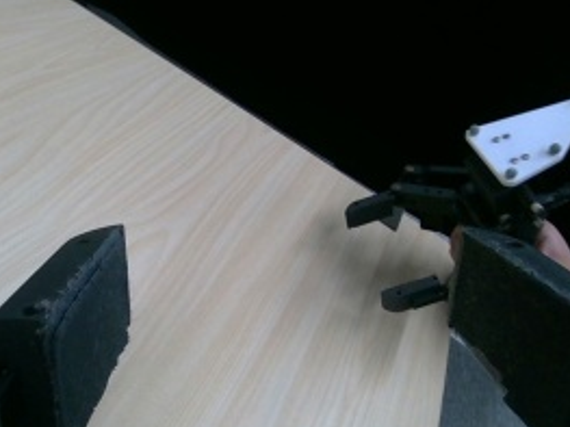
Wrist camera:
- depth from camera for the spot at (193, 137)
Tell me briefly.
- About 44.7 cm from the camera.
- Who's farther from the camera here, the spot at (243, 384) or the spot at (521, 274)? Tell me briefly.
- The spot at (243, 384), I'd say.
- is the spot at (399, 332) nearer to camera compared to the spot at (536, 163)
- No.
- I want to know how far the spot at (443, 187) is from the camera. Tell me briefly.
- About 39.0 cm from the camera.
